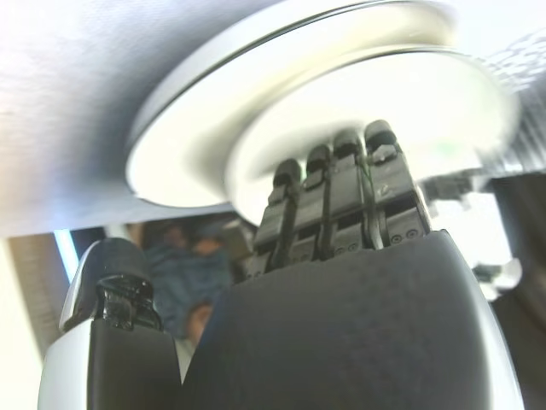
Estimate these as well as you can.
How far is it from the spot at pixel column 47, row 37 over to the spot at pixel column 101, row 81?
(A) 2.0in
(B) 1.1in
(C) 0.6in
(D) 3.5in
(B)
Can you tell how far the spot at pixel column 101, row 81 is from the camera?
(A) 8.3in
(B) 1.4in
(C) 4.6in
(D) 2.6in
(C)
Determine the distance from the spot at pixel column 9, row 30 to the spot at pixel column 12, row 51. In inches, please.
0.4in
How far do you reckon the spot at pixel column 42, row 108 is from the spot at pixel column 7, row 157?
(A) 1.5in
(B) 3.3in
(A)
